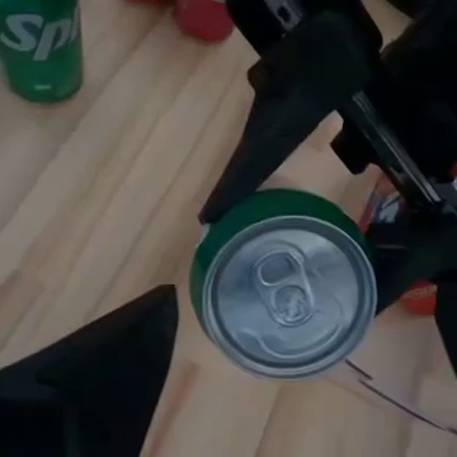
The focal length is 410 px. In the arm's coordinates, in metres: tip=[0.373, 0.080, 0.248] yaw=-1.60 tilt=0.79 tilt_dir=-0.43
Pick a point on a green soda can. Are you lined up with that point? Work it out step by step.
Green soda can: at (282, 298)
Going straight down, the gripper lands at: (271, 317)
Error right in the image ~ 0.003 m
Error up in the image ~ 0.005 m
Image right, in the arm's axes = (cos(yaw), sin(yaw)) = (cos(-1.60), sin(-1.60)) = (-0.029, -1.000)
Image up, in the arm's axes = (-sin(yaw), cos(yaw)) = (1.000, -0.029)
Move = error right * image right + error up * image up = 0.003 * (-0.029, -1.000) + 0.005 * (1.000, -0.029) = (0.005, -0.003) m
Goal = tip + move = (0.373, 0.080) + (0.005, -0.003) = (0.378, 0.077) m
Length of the move = sqrt(0.005**2 + (-0.003)**2) = 0.006 m
Lined up (within 0.02 m)? 0.006 < 0.02, so yes
